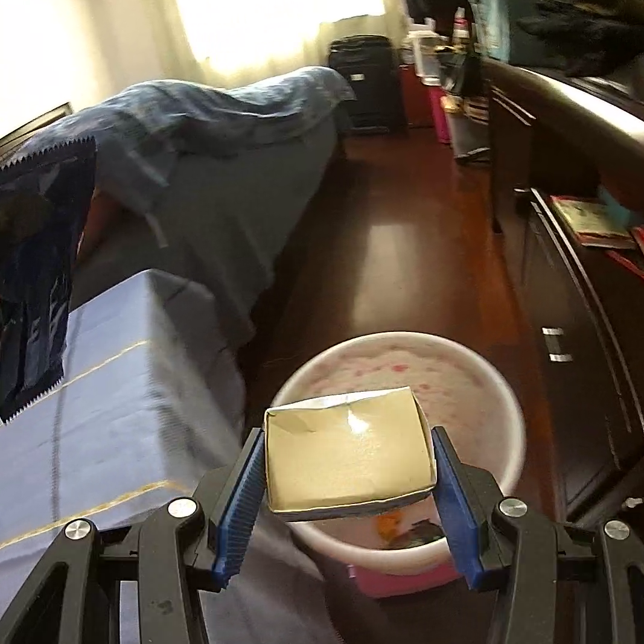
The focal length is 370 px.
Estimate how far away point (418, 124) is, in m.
2.238
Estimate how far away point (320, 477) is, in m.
0.100
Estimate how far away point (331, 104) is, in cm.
143.0
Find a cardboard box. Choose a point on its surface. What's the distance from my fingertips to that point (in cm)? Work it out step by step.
Where the fingertips would meet: at (348, 443), depth ≈ 12.9 cm
Cardboard box: at (356, 453), depth ≈ 10.4 cm
Ahead = object depth - fingertip depth = 10.4 - 12.9 = -2.5 cm
Right of the fingertips ≈ 0.2 cm
Down from the fingertips ≈ -0.4 cm
Straight-line distance = sqrt(ahead^2 + right^2 + down^2) = sqrt((-2.5)^2 + 0.2^2 + (-0.4)^2) = 2.5 cm
